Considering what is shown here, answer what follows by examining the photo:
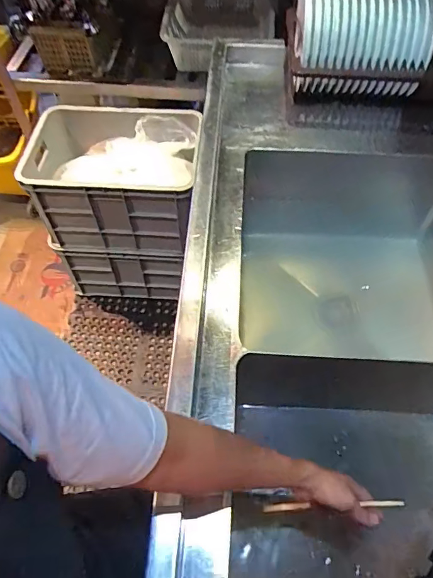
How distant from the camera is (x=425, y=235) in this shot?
44.95 inches

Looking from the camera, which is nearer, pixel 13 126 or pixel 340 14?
pixel 340 14

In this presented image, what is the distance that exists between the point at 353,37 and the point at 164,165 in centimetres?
86.1

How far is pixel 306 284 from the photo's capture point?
3.810ft

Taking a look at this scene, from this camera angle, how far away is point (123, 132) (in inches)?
63.86

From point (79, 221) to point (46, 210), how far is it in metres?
0.110

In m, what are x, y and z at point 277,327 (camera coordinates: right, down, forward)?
(0.165, 0.105, 1.198)

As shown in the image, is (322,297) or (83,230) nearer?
(322,297)

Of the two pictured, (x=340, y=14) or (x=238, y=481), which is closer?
(x=238, y=481)

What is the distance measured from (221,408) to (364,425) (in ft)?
1.329

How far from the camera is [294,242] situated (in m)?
1.225

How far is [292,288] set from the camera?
1.165 m

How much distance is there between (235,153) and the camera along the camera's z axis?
1.071m

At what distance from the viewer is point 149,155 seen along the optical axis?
164.0 cm

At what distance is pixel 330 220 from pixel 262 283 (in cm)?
25.1

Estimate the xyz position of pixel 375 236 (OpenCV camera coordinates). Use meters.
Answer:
(0.426, -0.141, 1.177)

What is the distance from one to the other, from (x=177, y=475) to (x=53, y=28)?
65.74 inches

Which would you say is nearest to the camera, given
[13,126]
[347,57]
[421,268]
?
[347,57]

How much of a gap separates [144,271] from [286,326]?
67.3 centimetres

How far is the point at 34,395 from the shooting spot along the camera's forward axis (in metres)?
0.287

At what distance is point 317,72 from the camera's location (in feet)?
3.345

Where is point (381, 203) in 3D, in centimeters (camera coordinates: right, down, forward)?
(42.4, -22.2, 113.4)

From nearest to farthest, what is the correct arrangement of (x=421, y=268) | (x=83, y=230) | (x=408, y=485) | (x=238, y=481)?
(x=238, y=481) → (x=408, y=485) → (x=421, y=268) → (x=83, y=230)
